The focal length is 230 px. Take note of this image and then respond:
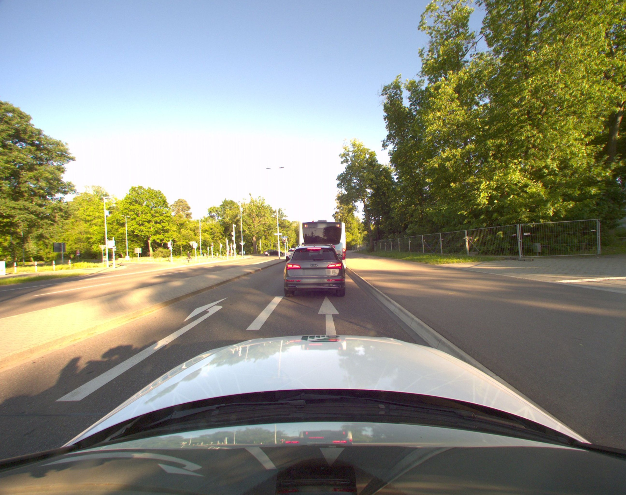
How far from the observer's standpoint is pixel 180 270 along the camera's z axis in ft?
59.5

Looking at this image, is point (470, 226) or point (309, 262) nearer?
point (309, 262)

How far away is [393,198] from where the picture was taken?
116 ft

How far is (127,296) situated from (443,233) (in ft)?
80.4

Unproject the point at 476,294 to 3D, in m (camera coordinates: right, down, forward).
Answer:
(4.02, 1.21, 5.90)

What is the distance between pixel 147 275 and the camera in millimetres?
15209

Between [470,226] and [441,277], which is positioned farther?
[470,226]

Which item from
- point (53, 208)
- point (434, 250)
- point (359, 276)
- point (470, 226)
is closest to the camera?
point (359, 276)

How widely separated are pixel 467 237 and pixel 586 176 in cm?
752

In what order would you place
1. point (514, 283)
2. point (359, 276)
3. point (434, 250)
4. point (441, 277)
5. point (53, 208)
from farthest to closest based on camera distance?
point (53, 208) > point (434, 250) > point (359, 276) > point (441, 277) > point (514, 283)

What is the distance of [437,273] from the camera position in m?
9.91

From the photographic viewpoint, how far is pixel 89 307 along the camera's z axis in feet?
19.3

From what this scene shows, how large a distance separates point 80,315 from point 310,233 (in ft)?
29.7

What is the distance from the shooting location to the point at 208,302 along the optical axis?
6.79 metres

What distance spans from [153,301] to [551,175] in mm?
23891

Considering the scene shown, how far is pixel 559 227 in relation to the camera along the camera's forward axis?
13.0m

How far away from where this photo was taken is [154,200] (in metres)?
66.4

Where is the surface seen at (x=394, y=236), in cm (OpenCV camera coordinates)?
(1177, -141, 3596)

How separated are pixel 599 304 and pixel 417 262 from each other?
11756 mm

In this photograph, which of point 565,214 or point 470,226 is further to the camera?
point 470,226

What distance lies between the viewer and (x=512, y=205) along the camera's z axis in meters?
14.8

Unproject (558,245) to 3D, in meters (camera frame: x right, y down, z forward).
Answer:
(14.64, -0.03, 14.23)

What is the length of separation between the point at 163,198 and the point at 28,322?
77.2 metres
